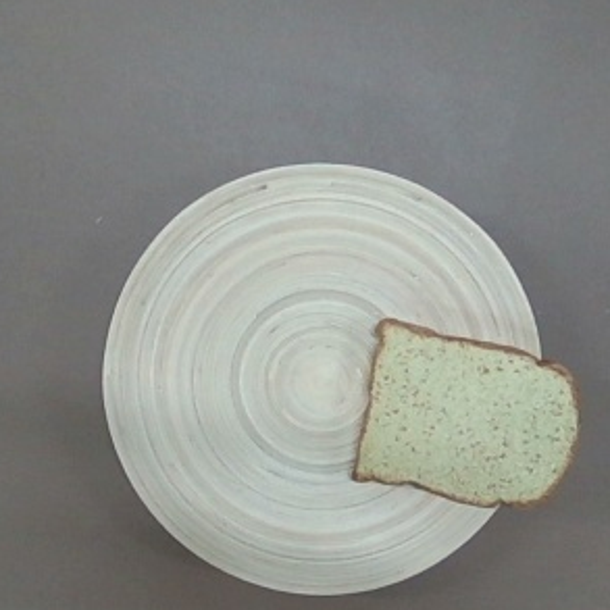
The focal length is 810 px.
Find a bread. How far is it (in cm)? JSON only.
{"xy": [469, 419], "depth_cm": 54.2}
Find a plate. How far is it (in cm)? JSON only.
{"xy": [250, 305], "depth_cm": 56.9}
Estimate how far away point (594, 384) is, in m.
0.58
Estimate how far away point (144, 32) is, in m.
0.55
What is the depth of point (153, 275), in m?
0.55
